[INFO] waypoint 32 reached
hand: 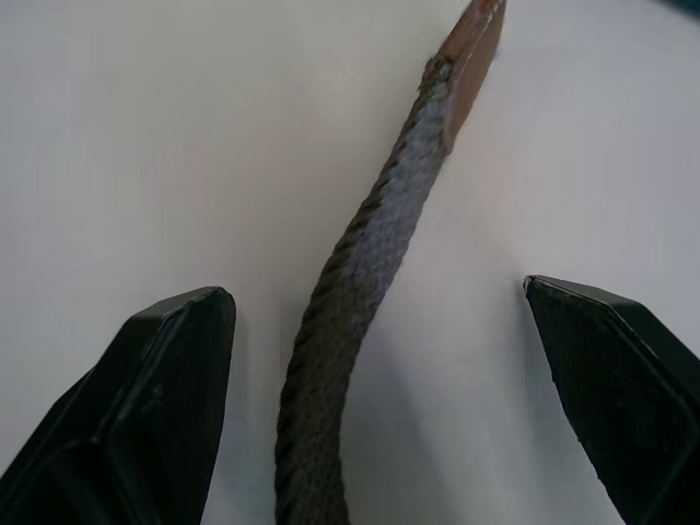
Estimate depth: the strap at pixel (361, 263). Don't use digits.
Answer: Eight centimetres
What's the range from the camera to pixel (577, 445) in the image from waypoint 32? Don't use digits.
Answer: Nine centimetres
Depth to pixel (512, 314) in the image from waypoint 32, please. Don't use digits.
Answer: Ten centimetres
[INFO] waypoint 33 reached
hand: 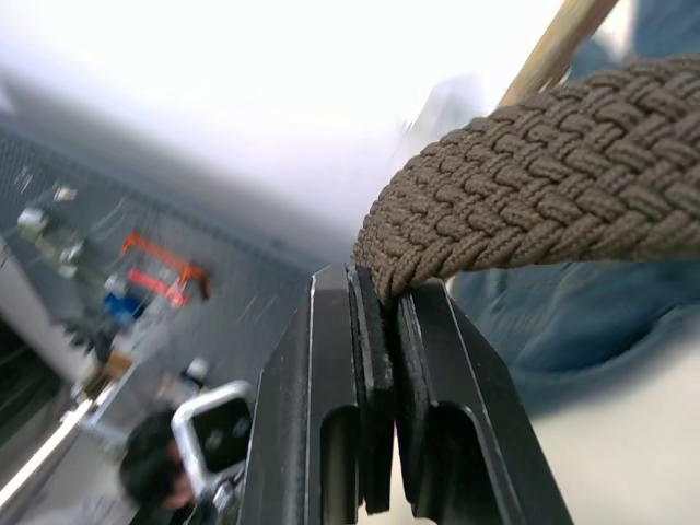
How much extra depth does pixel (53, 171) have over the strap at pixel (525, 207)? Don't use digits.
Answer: Eighty-eight centimetres
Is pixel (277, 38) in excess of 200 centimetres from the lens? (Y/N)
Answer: N
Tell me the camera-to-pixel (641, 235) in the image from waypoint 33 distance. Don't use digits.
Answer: Six centimetres
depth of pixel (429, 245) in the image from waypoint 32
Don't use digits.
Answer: Eleven centimetres
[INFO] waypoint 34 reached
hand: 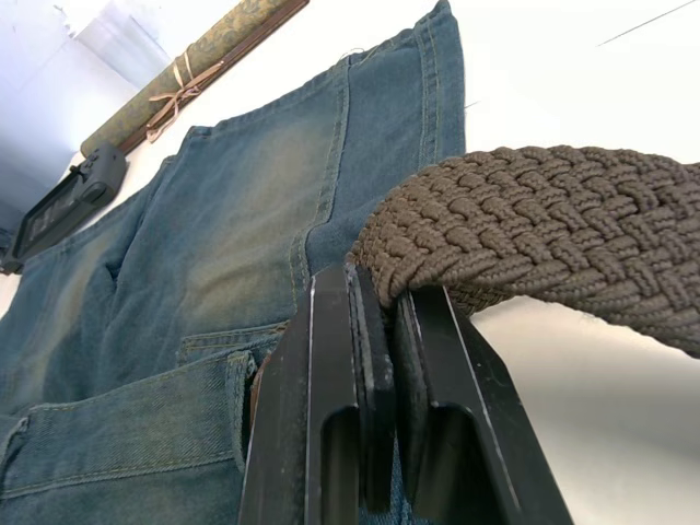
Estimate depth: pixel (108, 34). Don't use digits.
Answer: Fifty-five centimetres
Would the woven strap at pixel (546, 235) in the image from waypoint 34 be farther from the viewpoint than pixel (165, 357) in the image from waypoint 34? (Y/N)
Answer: N
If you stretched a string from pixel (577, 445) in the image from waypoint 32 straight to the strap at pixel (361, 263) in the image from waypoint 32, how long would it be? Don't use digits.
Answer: Six centimetres
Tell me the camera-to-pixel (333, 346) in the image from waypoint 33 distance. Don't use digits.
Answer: Six centimetres
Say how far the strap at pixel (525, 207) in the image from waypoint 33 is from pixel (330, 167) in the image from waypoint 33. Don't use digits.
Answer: Eighty-one centimetres
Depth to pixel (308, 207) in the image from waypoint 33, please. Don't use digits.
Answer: Ninety-three centimetres
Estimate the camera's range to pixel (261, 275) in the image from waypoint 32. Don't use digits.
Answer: Eleven centimetres
